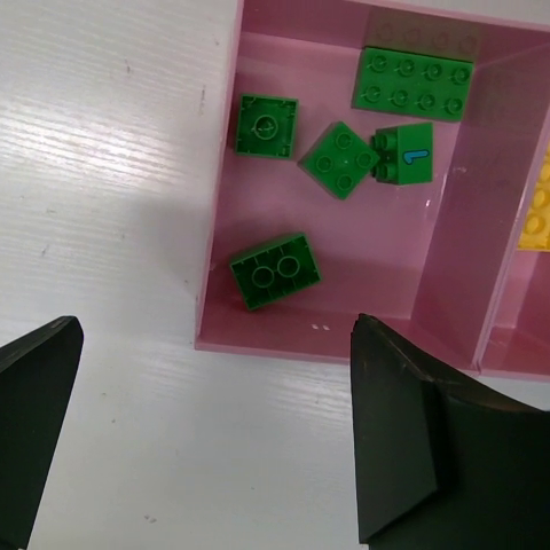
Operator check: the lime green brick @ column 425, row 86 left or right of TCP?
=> right
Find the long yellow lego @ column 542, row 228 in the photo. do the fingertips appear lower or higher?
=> lower
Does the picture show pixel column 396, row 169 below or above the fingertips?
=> above
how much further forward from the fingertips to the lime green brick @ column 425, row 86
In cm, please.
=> around 16.2 centimetres
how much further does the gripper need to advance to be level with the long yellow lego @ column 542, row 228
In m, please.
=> around 0.117 metres
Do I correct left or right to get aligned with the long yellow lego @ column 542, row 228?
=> right
